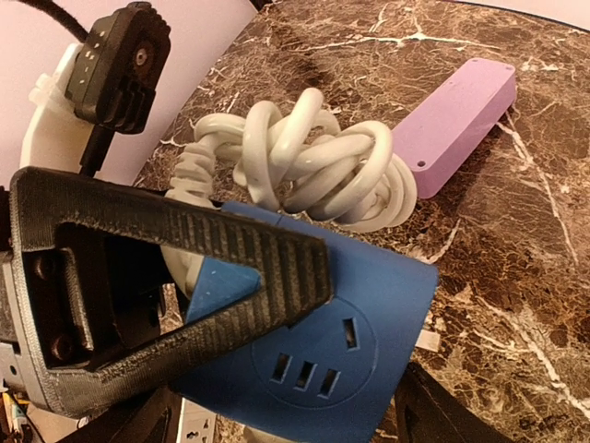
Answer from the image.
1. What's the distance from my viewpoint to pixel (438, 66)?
287 millimetres
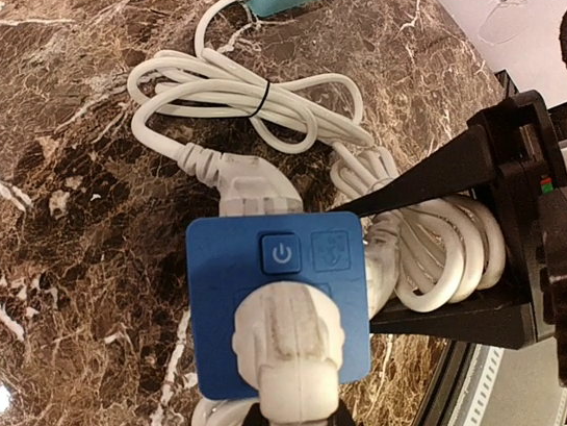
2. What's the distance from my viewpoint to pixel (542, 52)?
518 millimetres
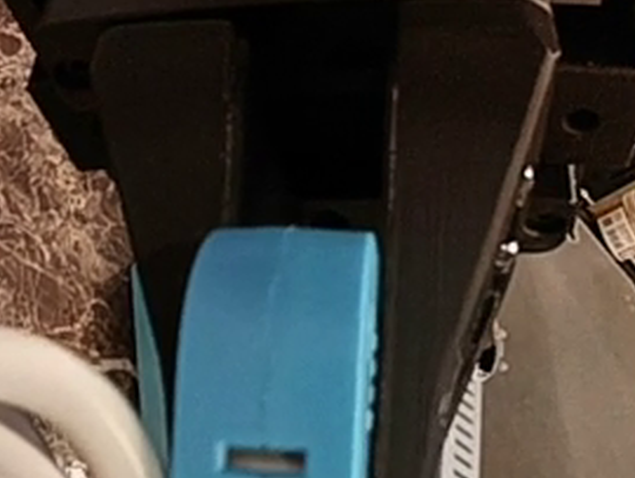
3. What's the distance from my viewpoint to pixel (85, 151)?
142 millimetres
